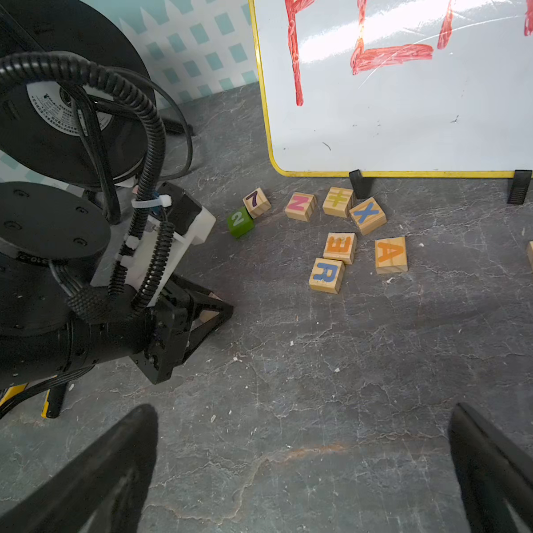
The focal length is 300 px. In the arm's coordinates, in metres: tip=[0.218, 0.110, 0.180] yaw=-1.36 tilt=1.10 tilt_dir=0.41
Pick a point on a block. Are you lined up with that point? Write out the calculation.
Block: pixel (390, 254)
Where the gripper would land, going straight down: (384, 457)
Error right in the image ≈ 0.031 m
Error up in the image ≈ 0.157 m
Image right, in the arm's axes = (cos(yaw), sin(yaw)) = (cos(-1.36), sin(-1.36)) = (0.209, -0.978)
Image up, in the arm's axes = (-sin(yaw), cos(yaw)) = (0.978, 0.209)
Move = error right × image right + error up × image up = 0.031 × (0.209, -0.978) + 0.157 × (0.978, 0.209) = (0.160, 0.002) m
New position = tip + move = (0.218, 0.110) + (0.160, 0.002) = (0.378, 0.112) m
Length of the move = √(0.160² + 0.002²) = 0.160 m
Lined up (within 0.02 m)? 0.160 ≥ 0.02, so no
